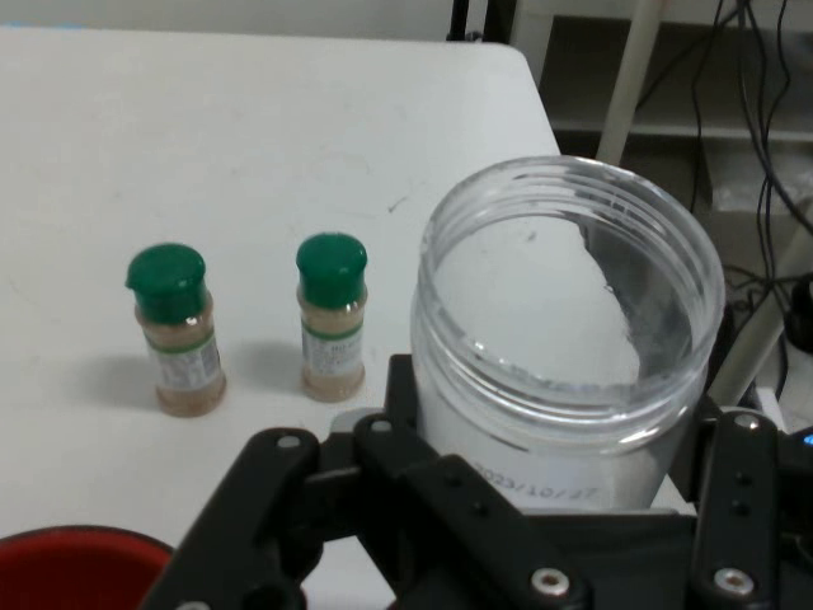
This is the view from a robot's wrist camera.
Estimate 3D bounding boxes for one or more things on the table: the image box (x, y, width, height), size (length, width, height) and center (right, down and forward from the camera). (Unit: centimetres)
green-capped spice bottle: [126, 243, 100, 174], [3.5, 3.1, 10.1], [-11.8, 1.8, 40.5] cm
green-capped spice bottle: [296, 233, 71, 169], [3.4, 3.3, 10.1], [-4.1, 1.2, 41.8] cm

